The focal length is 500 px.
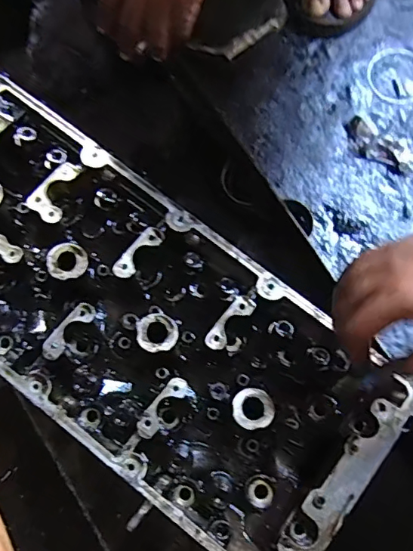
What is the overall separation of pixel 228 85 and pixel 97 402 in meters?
0.443

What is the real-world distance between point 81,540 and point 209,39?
617 mm

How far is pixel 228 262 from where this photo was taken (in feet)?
1.557

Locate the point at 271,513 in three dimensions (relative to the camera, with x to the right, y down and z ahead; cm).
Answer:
(5.7, 20.9, 41.8)

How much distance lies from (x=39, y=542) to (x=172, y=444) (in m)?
0.188

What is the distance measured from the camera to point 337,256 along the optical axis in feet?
2.000

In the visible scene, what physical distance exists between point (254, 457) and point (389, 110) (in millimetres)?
473

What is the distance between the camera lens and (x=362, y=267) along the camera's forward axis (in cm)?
38.1

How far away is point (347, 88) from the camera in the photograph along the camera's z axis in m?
0.682

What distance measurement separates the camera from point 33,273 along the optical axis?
48.6 cm

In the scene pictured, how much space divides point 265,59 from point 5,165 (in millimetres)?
368

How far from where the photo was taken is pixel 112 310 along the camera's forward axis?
48.2 centimetres

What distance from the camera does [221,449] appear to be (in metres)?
0.441

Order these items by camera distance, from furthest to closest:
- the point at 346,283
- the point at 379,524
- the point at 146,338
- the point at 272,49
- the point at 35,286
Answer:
1. the point at 272,49
2. the point at 379,524
3. the point at 35,286
4. the point at 146,338
5. the point at 346,283

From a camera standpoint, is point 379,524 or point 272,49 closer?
point 379,524

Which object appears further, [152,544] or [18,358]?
[152,544]

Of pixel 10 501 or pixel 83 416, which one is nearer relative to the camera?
pixel 83 416

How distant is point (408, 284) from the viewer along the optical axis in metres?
0.346

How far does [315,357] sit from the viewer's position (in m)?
0.455

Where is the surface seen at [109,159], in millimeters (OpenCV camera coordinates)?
(-94, -110, 489)

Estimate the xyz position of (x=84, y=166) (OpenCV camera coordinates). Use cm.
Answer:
(-11.9, -10.2, 48.5)

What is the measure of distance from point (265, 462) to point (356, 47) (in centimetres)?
54.5

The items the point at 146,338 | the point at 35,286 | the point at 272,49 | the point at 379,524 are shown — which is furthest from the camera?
the point at 272,49
